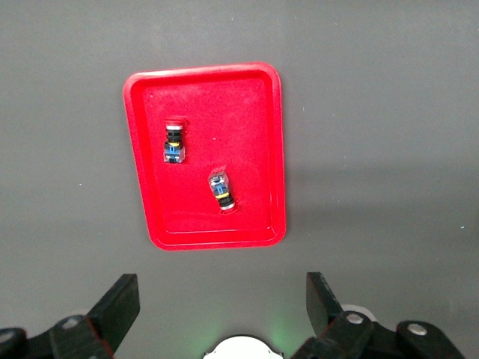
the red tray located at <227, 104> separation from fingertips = 40.3cm.
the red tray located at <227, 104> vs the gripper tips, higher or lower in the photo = Higher.
